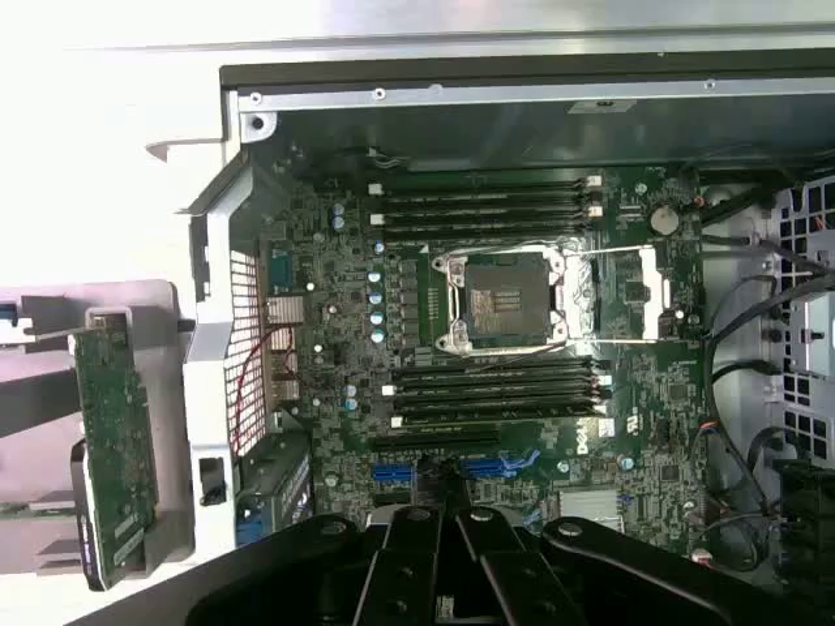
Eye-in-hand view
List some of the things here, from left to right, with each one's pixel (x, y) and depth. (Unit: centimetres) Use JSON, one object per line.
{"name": "green computer motherboard", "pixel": [539, 331], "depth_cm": 36.0}
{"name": "black cable", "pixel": [726, 209], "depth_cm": 37.5}
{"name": "black cable", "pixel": [756, 447], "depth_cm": 35.5}
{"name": "black cable", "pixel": [758, 548], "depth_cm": 35.6}
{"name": "black cable", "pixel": [765, 368], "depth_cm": 38.1}
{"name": "black cable", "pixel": [796, 258], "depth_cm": 35.7}

